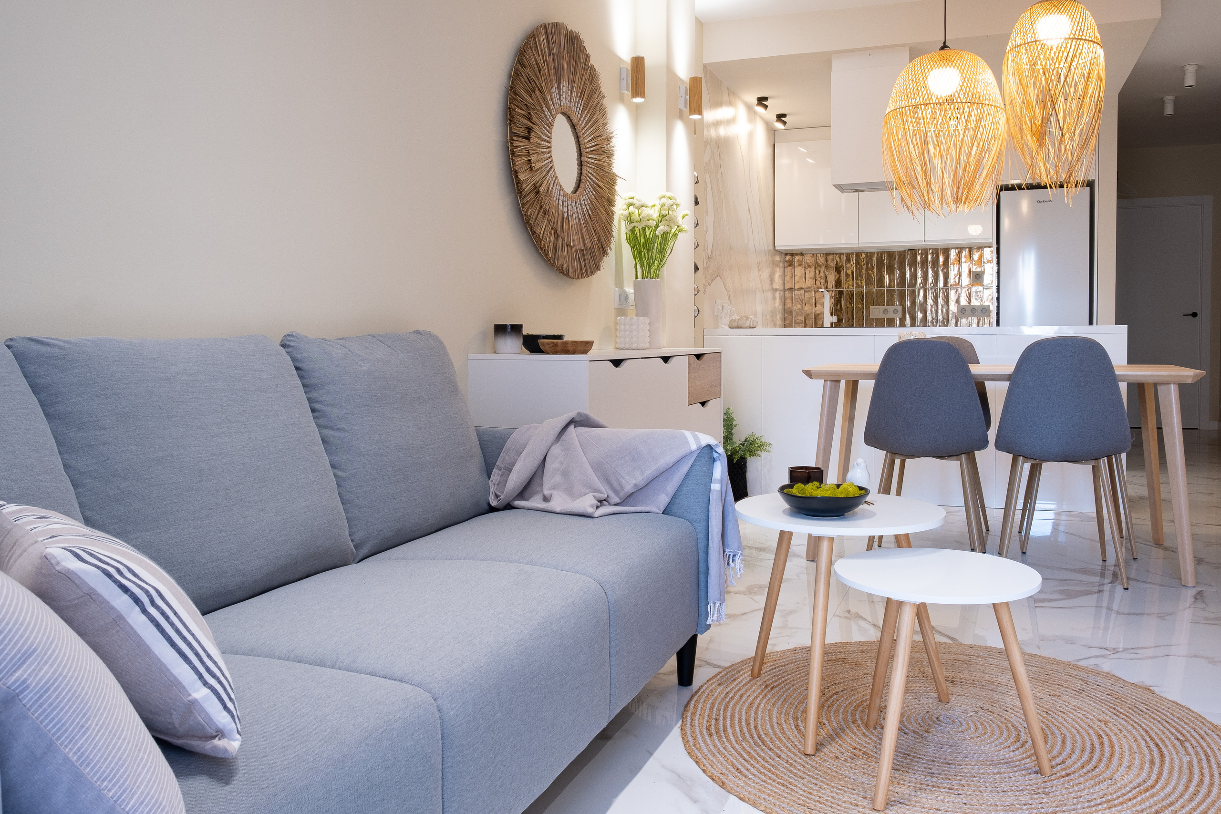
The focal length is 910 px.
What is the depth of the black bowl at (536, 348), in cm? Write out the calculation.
Opposite edges: (522, 338), (562, 338)
Real size ≈ 13.5 cm
Size in pixels = 562 - 522 = 40 px
Depth = focal length × real size / size in pixels = 910 × 13.5 / 40 = 307.1 cm
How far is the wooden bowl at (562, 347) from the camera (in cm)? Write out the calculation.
Opposite edges: (539, 346), (592, 346)
Real size ≈ 16.5 cm
Size in pixels = 592 - 539 = 53 px
Depth = focal length × real size / size in pixels = 910 × 16.5 / 53 = 283.3 cm
